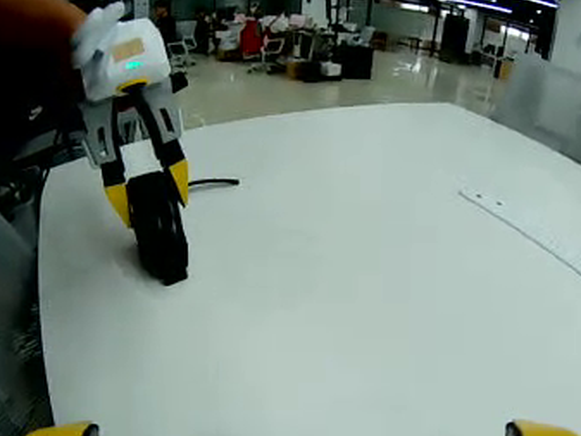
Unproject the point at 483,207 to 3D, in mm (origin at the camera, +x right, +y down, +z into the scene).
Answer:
(292, -22, 500)

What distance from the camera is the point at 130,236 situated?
1.298 feet

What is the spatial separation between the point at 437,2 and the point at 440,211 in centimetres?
672.1

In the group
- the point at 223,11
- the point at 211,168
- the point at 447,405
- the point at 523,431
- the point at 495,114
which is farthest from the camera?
the point at 223,11

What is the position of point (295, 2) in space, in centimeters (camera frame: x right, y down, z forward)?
(5.4, -382.7, 564.4)

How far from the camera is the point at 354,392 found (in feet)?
0.80

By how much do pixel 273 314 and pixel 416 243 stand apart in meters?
0.20

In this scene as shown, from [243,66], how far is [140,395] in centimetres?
531.5

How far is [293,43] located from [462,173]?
450.9cm

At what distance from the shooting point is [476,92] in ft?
15.14

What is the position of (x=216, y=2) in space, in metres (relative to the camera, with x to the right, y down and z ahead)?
(-1.288, -3.743, 5.418)

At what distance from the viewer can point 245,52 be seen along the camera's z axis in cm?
475.9

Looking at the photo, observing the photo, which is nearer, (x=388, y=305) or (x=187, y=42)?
(x=388, y=305)

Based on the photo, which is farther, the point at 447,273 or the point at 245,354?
the point at 447,273

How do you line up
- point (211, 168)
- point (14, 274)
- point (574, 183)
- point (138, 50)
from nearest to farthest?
point (138, 50) < point (14, 274) < point (211, 168) < point (574, 183)

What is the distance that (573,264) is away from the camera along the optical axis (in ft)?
1.28

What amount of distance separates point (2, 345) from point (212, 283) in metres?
0.21

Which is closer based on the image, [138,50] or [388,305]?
[138,50]

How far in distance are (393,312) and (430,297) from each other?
0.05 m

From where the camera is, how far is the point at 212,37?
203.48 inches

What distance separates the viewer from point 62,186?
50.2 centimetres

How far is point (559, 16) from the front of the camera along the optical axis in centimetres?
426.4

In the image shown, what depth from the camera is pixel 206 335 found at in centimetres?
28.3
